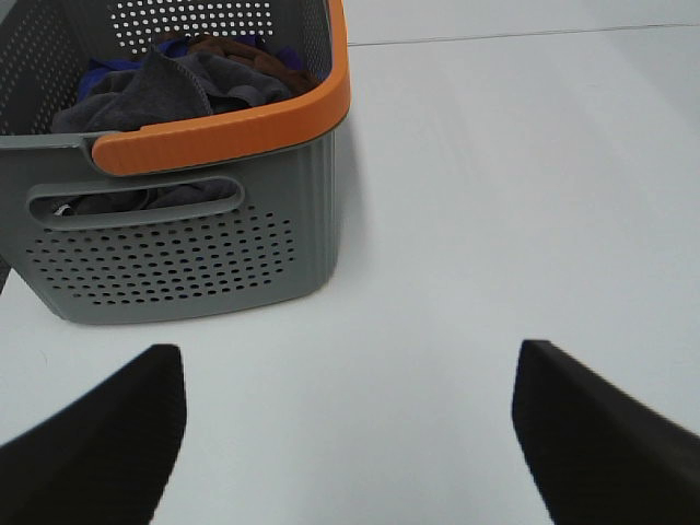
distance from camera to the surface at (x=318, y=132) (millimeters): 306
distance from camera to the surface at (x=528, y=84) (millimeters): 637
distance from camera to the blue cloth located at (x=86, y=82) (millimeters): 516
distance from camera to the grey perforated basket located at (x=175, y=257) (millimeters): 362
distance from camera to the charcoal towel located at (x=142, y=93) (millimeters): 432
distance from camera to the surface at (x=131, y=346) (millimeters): 415
